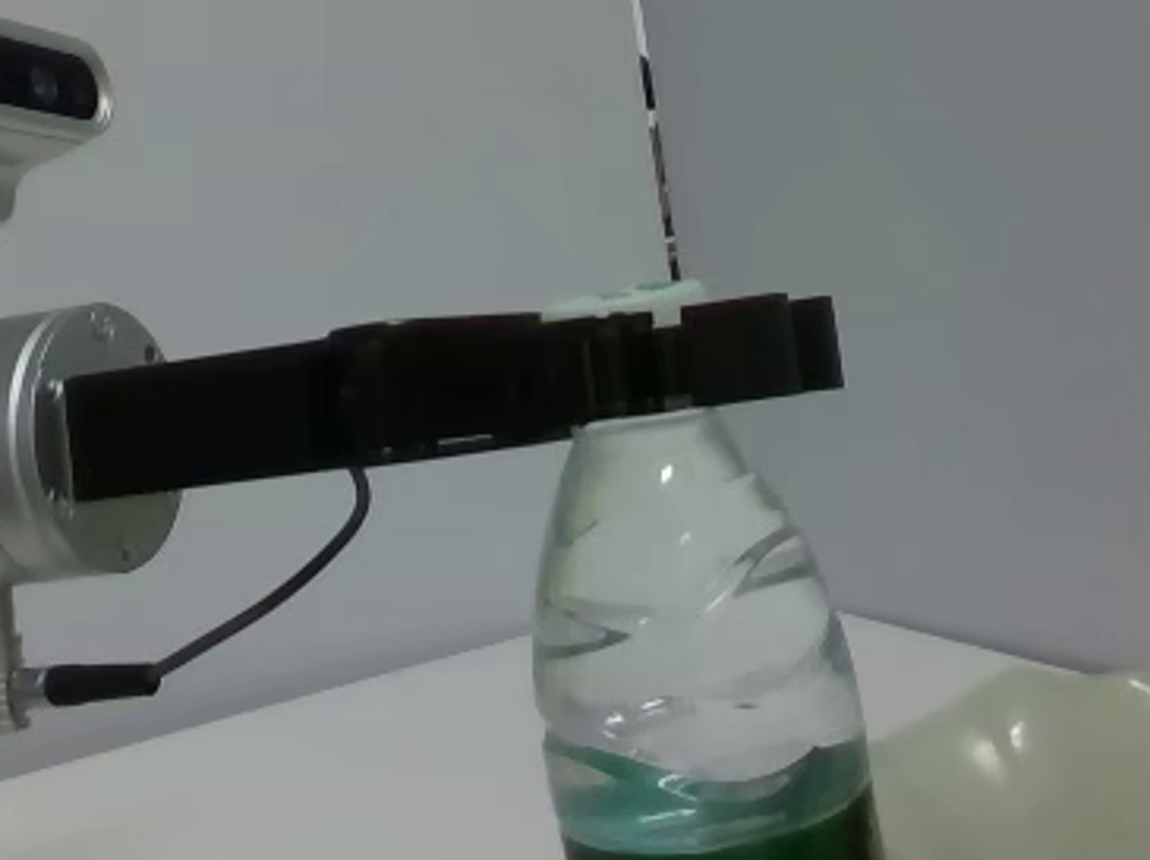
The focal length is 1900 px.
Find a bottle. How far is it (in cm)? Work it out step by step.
Pixel: (694, 666)
Edges: (547, 729), (852, 681)
Size in the image = √((852 - 547)² + (729 - 681)²) = 309 px
Physical size ≈ 5.8 cm
Depth = focal length × physical size / size in the image = 1900 × 5.8 / 309 = 35.7 cm
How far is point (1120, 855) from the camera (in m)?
0.500
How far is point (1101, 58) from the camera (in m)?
0.674
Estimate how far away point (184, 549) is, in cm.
83.6
